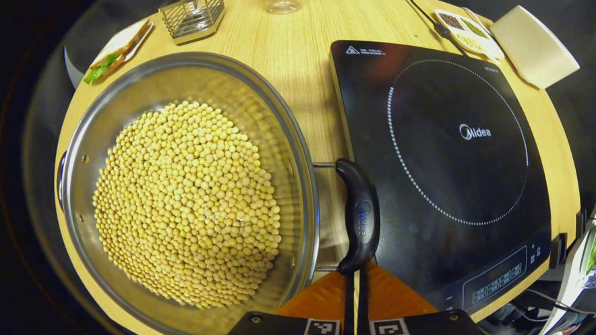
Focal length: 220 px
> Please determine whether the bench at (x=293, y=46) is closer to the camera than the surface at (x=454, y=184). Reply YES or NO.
NO
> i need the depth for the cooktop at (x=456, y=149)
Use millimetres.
The depth is 136 mm.
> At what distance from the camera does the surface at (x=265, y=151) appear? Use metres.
Roughly 0.170 m.
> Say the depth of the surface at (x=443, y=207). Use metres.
0.126 m, roughly.
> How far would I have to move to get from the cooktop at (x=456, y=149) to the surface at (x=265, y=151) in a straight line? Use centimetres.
Roughly 15.3 cm.
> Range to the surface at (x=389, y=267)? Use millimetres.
About 120 mm.
